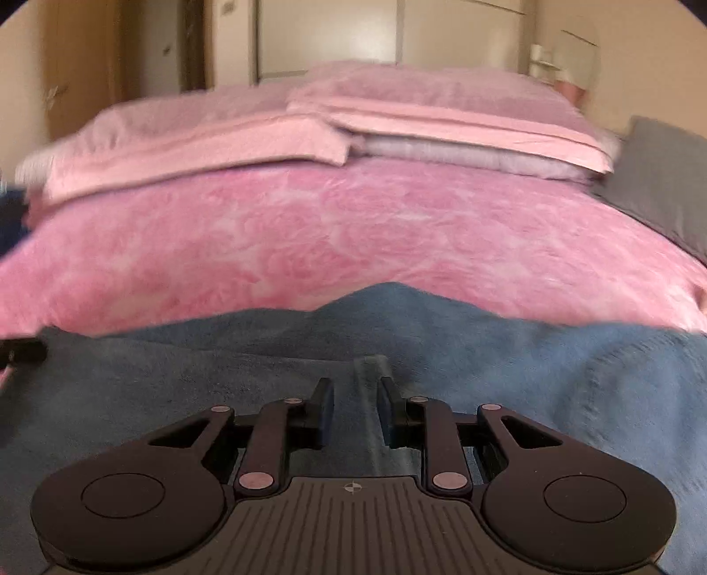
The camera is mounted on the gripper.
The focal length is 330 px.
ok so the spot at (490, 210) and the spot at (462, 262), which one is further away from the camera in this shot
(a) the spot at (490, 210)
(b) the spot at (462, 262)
(a)
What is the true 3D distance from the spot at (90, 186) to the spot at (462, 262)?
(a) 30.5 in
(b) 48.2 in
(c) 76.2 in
(a)
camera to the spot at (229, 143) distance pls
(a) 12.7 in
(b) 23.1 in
(b)
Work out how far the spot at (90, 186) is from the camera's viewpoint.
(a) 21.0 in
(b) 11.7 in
(a)
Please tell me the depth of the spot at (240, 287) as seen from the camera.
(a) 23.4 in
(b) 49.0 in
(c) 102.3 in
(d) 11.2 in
(d)
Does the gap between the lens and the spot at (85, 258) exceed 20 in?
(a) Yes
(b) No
(b)
